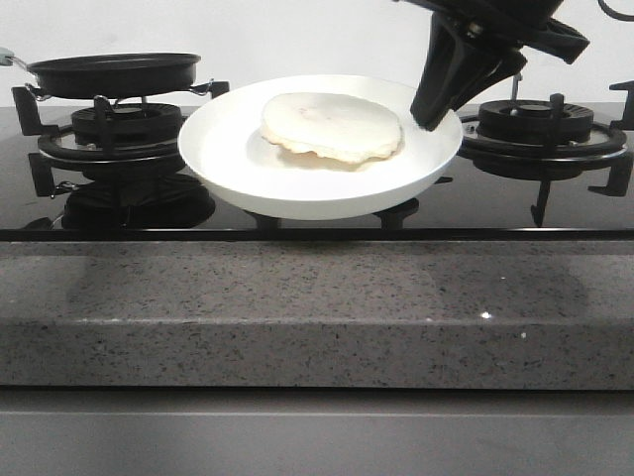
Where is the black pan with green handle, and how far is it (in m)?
(98, 75), 0.429 m
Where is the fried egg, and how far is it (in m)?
(351, 122), 0.536 m
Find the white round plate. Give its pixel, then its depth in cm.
(320, 147), 29.7 cm
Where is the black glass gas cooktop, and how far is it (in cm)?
(536, 167), 44.3 cm
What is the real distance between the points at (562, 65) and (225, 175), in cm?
67.1
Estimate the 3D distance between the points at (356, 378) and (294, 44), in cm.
63.3
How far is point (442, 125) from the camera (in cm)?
33.5
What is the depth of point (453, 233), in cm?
30.9
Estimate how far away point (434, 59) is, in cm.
33.6
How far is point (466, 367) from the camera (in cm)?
24.0
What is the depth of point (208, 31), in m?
0.752
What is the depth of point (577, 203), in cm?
83.5
